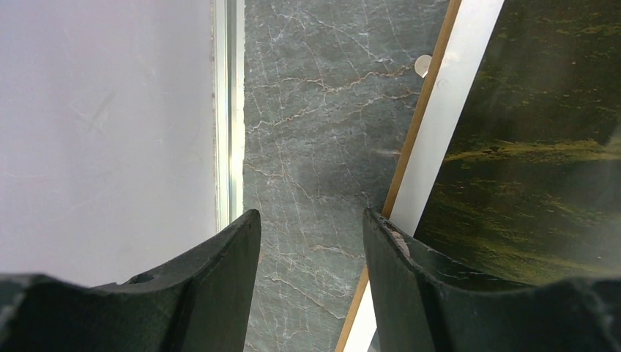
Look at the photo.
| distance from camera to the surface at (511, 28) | 10.0 centimetres |
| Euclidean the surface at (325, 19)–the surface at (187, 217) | 21.2 centimetres |
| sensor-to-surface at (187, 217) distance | 27.9 centimetres |
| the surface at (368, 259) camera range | 13.9 centimetres |
